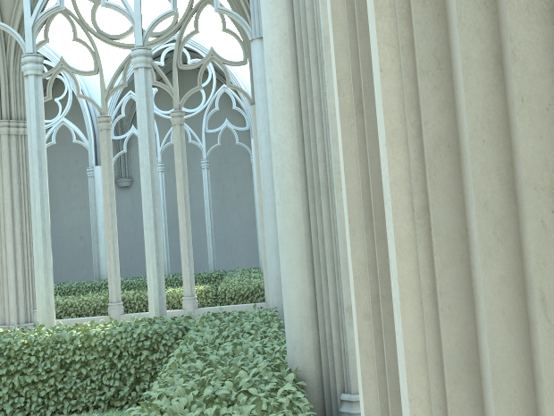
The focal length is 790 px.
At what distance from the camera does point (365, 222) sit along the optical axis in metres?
1.30

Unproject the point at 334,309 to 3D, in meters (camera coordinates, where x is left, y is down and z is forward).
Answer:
(-0.33, 0.57, 4.50)

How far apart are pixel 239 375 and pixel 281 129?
1438mm

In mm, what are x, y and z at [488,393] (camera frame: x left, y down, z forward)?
(-224, 196, 844)

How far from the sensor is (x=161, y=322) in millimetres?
9242

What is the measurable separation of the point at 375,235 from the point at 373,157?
127 mm

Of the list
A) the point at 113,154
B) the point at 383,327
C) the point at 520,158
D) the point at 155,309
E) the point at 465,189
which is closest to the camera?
the point at 520,158

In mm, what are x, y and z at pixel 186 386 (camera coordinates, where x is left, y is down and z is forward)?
(534, 1052, 4730)

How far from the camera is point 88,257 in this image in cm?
2639

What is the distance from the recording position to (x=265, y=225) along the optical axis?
9.32m

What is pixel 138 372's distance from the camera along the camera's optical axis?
27.1 feet

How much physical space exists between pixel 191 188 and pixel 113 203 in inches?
500

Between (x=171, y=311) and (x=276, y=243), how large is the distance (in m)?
5.09

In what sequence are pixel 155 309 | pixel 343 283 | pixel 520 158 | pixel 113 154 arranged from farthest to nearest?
pixel 113 154 → pixel 155 309 → pixel 343 283 → pixel 520 158

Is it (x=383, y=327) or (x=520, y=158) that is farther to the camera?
(x=383, y=327)

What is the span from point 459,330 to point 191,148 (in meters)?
26.0

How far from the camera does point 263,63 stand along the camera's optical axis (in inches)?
367

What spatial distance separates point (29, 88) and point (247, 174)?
57.3 ft

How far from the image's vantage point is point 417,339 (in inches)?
35.4

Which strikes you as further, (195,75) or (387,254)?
(195,75)

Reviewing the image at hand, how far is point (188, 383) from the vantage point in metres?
4.74

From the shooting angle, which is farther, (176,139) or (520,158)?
(176,139)

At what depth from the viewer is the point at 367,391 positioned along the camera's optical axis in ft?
4.29
